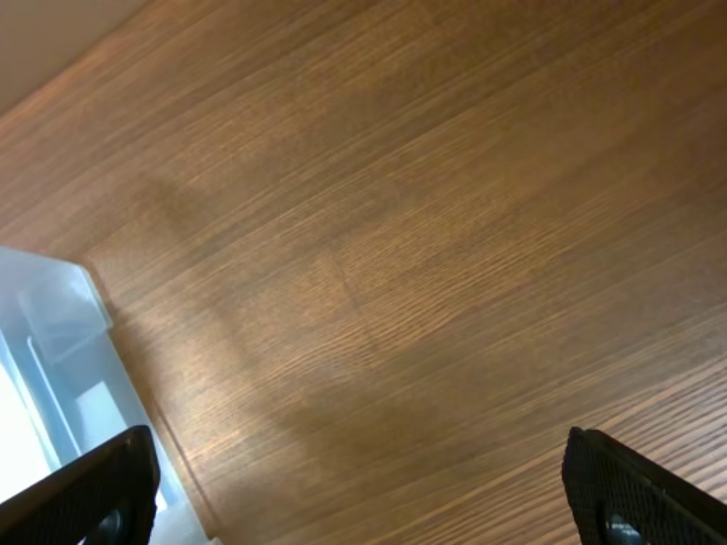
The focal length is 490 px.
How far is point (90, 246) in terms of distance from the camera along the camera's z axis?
1.474 ft

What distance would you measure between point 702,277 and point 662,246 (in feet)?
0.114

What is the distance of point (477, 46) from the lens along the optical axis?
389 millimetres

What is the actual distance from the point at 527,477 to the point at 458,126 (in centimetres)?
27.5

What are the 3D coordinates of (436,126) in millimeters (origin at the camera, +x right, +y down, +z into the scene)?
(59, -117, 392)

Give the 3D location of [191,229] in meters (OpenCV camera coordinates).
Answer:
(-0.149, -0.038, 0.430)

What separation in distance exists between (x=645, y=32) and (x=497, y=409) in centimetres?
30.7

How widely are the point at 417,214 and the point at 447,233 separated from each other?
2.9 cm

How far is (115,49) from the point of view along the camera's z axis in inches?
17.92

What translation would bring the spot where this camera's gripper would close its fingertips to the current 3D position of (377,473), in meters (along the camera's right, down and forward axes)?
(0.010, 0.123, 0.291)

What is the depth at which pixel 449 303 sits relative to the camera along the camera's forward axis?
38.2 cm

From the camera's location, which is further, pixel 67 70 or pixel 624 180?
pixel 67 70

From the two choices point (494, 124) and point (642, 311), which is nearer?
point (642, 311)

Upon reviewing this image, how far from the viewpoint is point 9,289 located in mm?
345

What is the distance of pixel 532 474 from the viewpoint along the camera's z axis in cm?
36.3

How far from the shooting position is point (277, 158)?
0.417m

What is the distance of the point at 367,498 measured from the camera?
1.266 feet

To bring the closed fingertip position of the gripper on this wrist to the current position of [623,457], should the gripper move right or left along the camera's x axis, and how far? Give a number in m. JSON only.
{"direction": "right", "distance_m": 0.039}

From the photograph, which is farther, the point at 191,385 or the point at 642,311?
the point at 191,385

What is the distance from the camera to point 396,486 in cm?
38.2

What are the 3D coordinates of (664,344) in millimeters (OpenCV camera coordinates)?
(218, 52, 350)

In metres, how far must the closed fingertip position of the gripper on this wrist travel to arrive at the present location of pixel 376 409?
0.303

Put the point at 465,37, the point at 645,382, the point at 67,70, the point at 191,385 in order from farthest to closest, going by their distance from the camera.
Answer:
1. the point at 67,70
2. the point at 191,385
3. the point at 465,37
4. the point at 645,382

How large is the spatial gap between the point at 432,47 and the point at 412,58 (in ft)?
0.058

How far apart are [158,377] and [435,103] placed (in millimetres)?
329

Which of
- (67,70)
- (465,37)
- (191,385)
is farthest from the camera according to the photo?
(67,70)

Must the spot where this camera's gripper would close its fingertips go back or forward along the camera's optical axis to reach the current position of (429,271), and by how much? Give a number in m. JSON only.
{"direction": "forward", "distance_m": 0.292}
